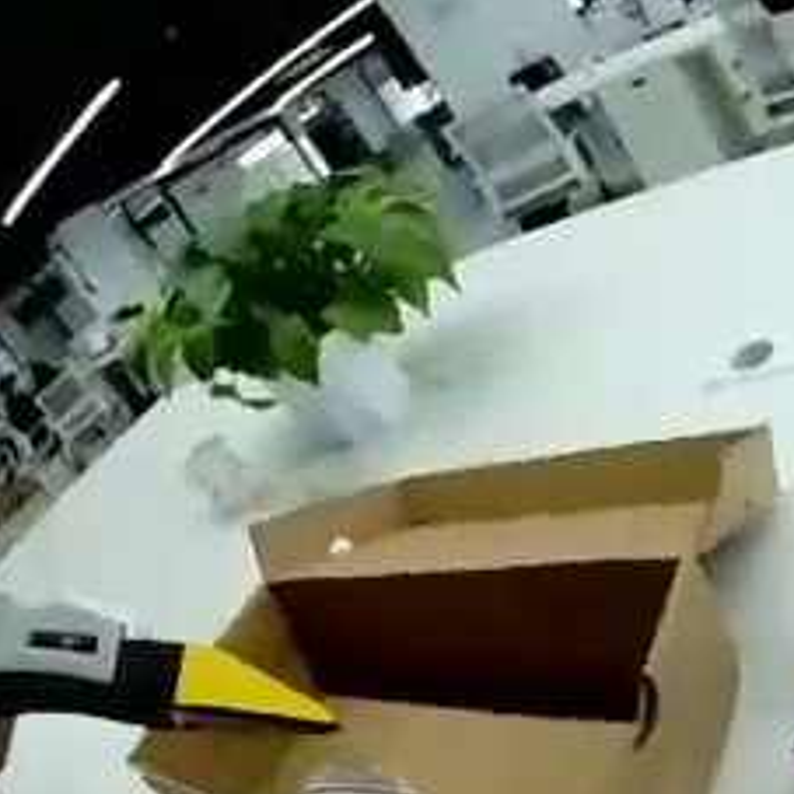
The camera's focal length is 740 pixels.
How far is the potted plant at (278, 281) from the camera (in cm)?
78.0
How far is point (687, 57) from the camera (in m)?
2.52
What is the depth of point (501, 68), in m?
4.83
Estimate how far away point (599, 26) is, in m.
4.40
